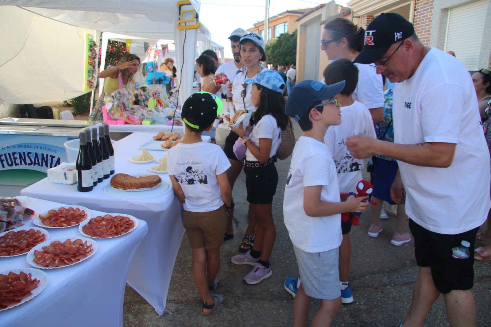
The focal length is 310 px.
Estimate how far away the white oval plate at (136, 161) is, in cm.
284.0
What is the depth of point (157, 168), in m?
2.59
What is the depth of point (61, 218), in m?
1.76
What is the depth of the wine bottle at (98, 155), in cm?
223.4
